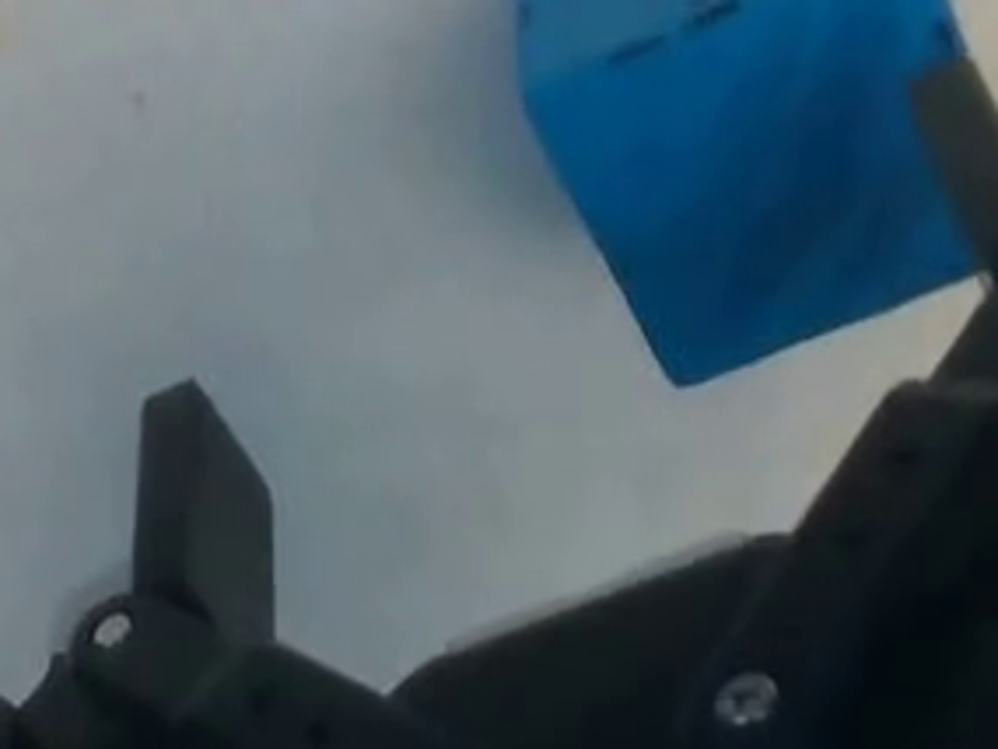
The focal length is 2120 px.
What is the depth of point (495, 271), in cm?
33.0
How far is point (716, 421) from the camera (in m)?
0.343
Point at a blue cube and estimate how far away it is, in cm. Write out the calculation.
Pixel: (754, 71)
Opposite edges: (554, 164), (951, 7)
Size in the image = √((951 − 554)² + (164 − 7)²) = 427 px
Physical size ≈ 4.8 cm
Depth = focal length × physical size ÷ size in the image = 2120 × 4.8 ÷ 427 = 23.8 cm
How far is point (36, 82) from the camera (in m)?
0.317
